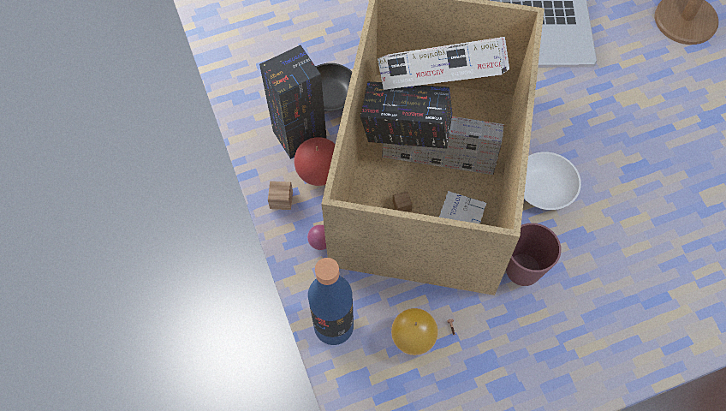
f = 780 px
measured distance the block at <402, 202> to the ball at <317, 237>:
0.15 m
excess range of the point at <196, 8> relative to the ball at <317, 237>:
0.25 m
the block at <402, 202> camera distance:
1.24 m
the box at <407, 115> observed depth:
1.14 m
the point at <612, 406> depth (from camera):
1.13 m
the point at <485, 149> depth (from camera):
1.23 m
